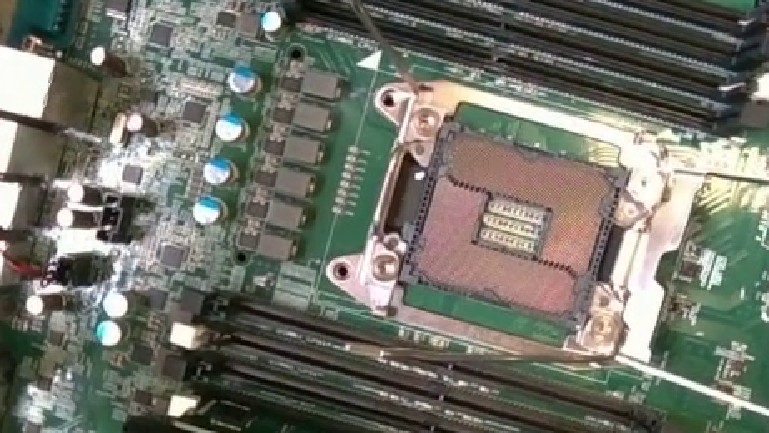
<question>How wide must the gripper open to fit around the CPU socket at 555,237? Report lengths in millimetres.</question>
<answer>85 mm or so.</answer>
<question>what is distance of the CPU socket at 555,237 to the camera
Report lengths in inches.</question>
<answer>8.0 in.</answer>
